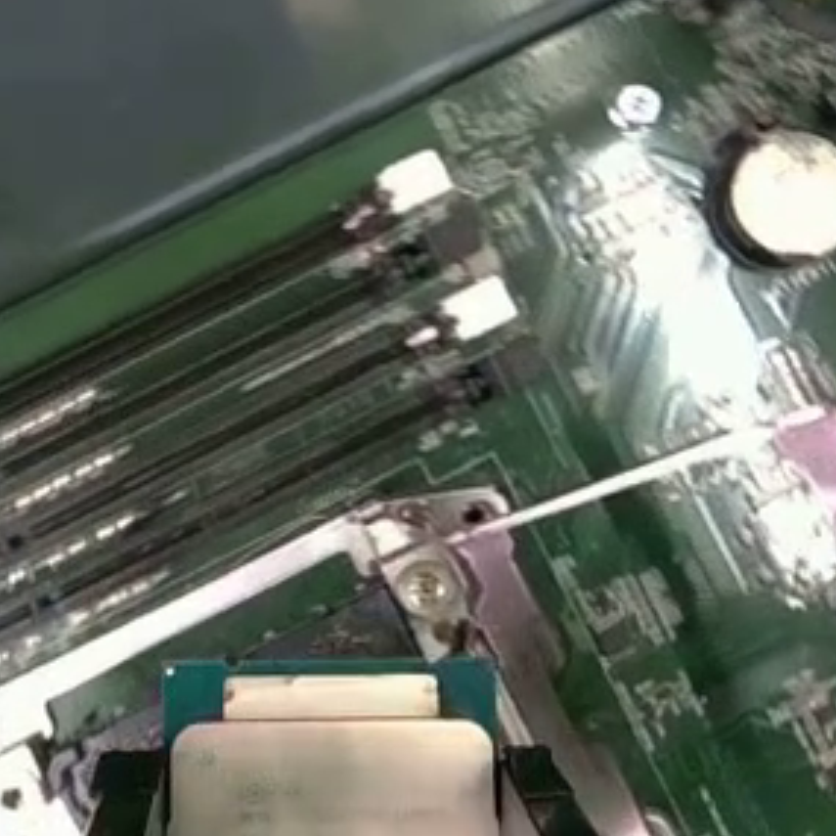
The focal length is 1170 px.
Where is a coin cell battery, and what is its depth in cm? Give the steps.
Position in the image: (793, 198)
Edge pixels: (783, 127), (783, 268)
Span in the image = 268 − 127 = 141 px
Real span ≈ 2.2 cm
Depth = focal length × real span ÷ span in the image = 1170 × 2.2 ÷ 141 = 18.3 cm
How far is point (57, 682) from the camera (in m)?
0.180
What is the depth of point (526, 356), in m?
0.166
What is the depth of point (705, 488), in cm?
18.2
